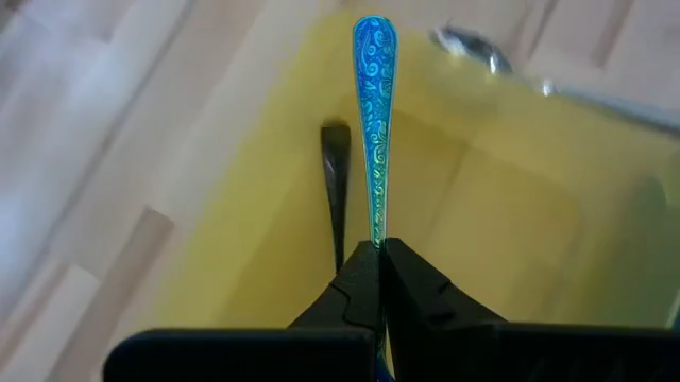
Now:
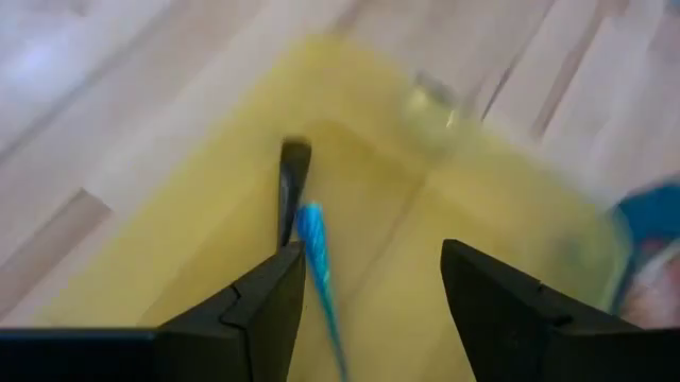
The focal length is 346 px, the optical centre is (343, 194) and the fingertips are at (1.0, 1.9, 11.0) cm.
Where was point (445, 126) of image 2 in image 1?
[484, 82]
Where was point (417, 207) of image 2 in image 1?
[464, 172]
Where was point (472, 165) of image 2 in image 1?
[519, 118]
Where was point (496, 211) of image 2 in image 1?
[552, 163]
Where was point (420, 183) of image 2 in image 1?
[465, 145]
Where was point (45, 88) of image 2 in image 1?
[104, 106]
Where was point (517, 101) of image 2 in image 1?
[567, 34]
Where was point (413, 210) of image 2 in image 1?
[461, 176]
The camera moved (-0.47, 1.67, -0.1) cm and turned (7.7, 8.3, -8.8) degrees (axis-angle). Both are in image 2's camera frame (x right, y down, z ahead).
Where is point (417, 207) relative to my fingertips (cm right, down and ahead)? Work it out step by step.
Match in image 1: (464, 172)
Lens distortion: small
Corrected for the turn = (464, 172) rotated by (-7.7, -8.3, 8.8) degrees = (409, 233)
Parallax in y = 233 − 207 = 26 px
Pixels from centre = 233 − 194 = 39 px
Depth = (focal length × move down − pixels from centre × move ahead) / parallax = (346 × 1.67 − 39 × (-0.1)) / 26 = (577.82 − (-3.9)) / 26 = 581.72 / 26 = 22.4 cm
Right of the camera = (x − centre x) × depth / focal length = (417 − 343) × 22.4 / 346 = 4.8 cm
Down from the camera = (y − centre y) × depth / focal length = (207 − 194) × 22.4 / 346 = 0.8 cm
From the fingertips = (right, down, depth) − fingertips = (4.8, 0.8, 22.4) − (1.0, 1.9, 11.0) = (3.8, -1.1, 11.4) cm
If I closed now, would that point be between the fingertips? no
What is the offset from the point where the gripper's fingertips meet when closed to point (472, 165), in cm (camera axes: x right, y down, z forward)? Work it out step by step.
Match in image 1: (519, 118)
Lens distortion: small
Corrected for the turn = (519, 118) rotated by (-7.7, -8.3, 8.8) degrees = (463, 190)
Parallax in y = 190 − 165 = 25 px
Pixels from centre = 190 − 194 = -4 px
Depth = (focal length × move down − pixels from centre × move ahead) / parallax = (346 × 1.67 − (-4) × (-0.1)) / 25 = (577.82 − 0.4) / 25 = 577.42 / 25 = 23.1 cm
Right of the camera = (x − centre x) × depth / focal length = (472 − 343) × 23.1 / 346 = 8.6 cm
Down from the camera = (y − centre y) × depth / focal length = (165 − 194) × 23.1 / 346 = -1.9 cm
From the fingertips = (right, down, depth) − fingertips = (8.6, -1.9, 23.1) − (1.0, 1.9, 11.0) = (7.6, -3.8, 12.1) cm
If I closed now, would that point be between the fingertips? no
